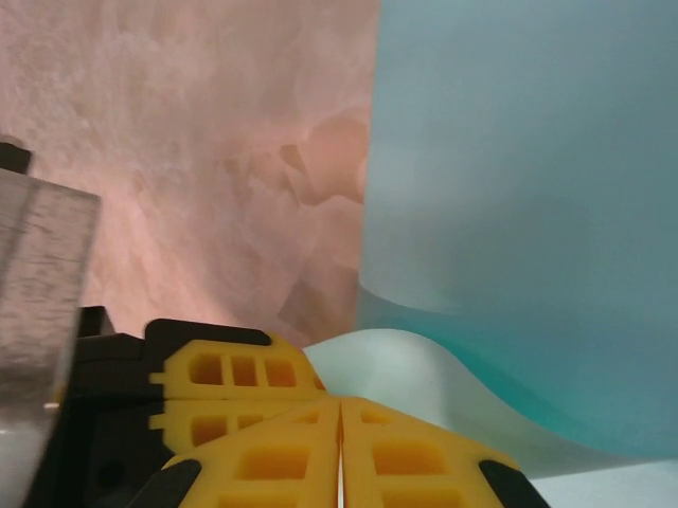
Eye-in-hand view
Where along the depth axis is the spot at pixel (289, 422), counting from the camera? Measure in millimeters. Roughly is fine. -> Around 77 mm
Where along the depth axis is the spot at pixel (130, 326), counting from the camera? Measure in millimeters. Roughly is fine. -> Around 282 mm
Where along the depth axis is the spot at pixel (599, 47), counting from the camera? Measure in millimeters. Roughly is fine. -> Around 77 mm
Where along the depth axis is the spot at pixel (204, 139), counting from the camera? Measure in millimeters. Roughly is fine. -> Around 174 mm
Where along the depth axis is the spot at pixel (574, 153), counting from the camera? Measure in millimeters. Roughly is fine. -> Around 83 mm
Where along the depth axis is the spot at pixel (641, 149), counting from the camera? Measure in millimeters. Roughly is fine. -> Around 76 mm
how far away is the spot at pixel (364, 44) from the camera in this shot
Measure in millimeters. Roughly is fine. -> Around 112 mm
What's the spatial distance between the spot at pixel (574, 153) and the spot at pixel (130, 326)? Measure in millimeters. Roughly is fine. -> Around 283 mm
